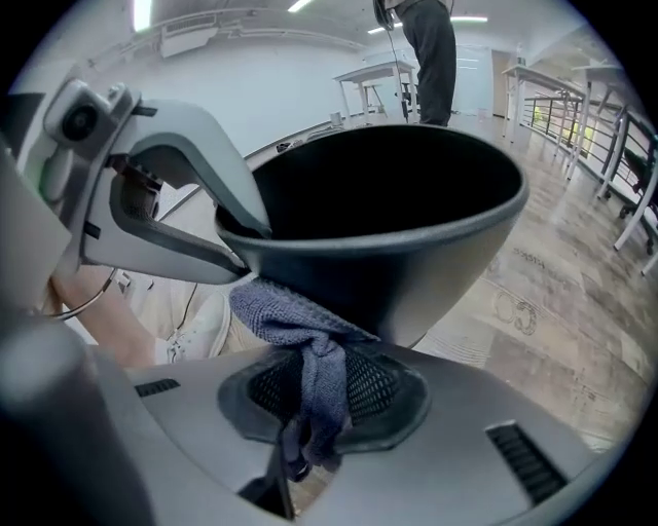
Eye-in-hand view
please estimate depth for the blue-grey cloth at x=292, y=316
Answer in centimetres. A rough figure will do. Answer: 8 cm.
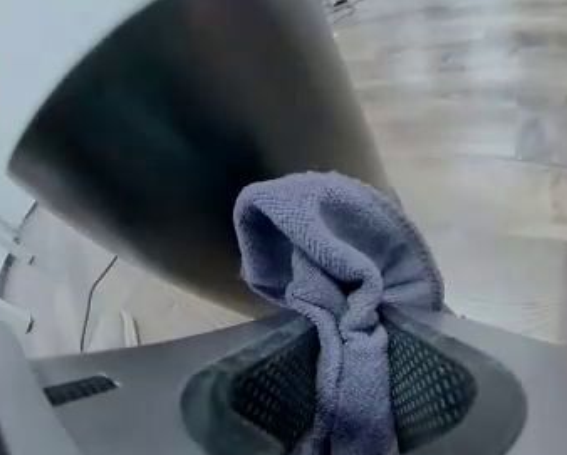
please estimate depth for the spot at pixel x=252, y=259
Answer in centimetres. A rough figure will do. Answer: 11 cm.
